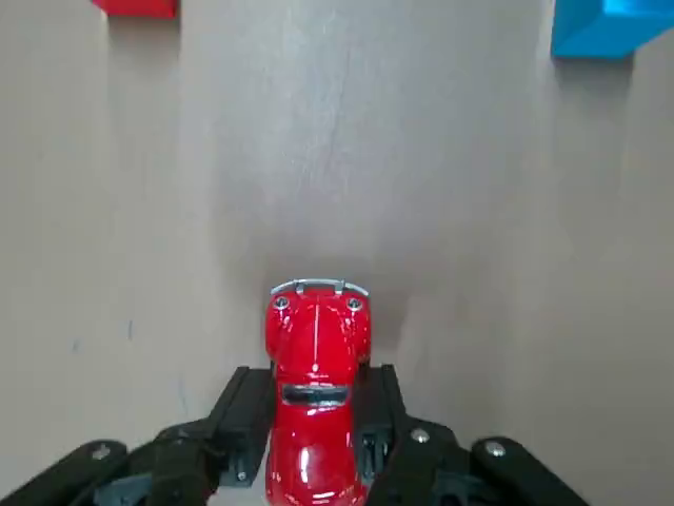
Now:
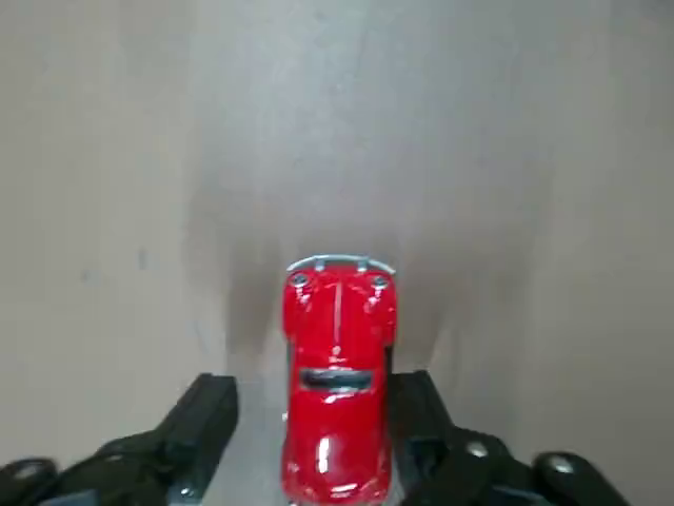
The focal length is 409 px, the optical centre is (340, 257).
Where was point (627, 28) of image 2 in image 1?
[574, 136]
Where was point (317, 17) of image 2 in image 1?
[298, 120]
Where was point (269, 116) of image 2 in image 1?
[254, 208]
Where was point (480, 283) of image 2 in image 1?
[448, 359]
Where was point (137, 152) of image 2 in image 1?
[132, 239]
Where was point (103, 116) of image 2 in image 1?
[100, 206]
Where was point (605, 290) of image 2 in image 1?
[561, 365]
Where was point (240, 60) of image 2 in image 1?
[228, 158]
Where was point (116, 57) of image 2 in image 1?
[113, 153]
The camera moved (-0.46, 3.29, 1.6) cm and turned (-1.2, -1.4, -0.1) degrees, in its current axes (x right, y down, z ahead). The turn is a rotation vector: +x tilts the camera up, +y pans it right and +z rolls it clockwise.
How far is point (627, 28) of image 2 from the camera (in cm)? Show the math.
Same point in image 1: (574, 136)
Lens distortion: small
Without the rotation = (574, 136) rotated by (1.2, 1.4, 0.1) degrees = (589, 125)
Disparity in y = 125 - 28 = 97 px
Pixels from centre = 125 - 257 = -132 px
Depth = (focal length * move down - pixels from centre * move ahead) / disparity = (409 * 3.29 - (-132) * 1.6) / 97 = (1345.61 - (-211.2)) / 97 = 1556.81 / 97 = 16.0 cm
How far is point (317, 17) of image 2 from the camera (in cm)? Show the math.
Same point in image 1: (298, 120)
Lens distortion: small
Without the rotation = (298, 120) rotated by (1.2, 1.4, 0.1) degrees = (308, 111)
Disparity in y = 111 - 17 = 94 px
Pixels from centre = 111 - 257 = -146 px
Depth = (focal length * move down - pixels from centre * move ahead) / disparity = (409 * 3.29 - (-146) * 1.6) / 94 = (1345.61 - (-233.6)) / 94 = 1579.21 / 94 = 16.8 cm
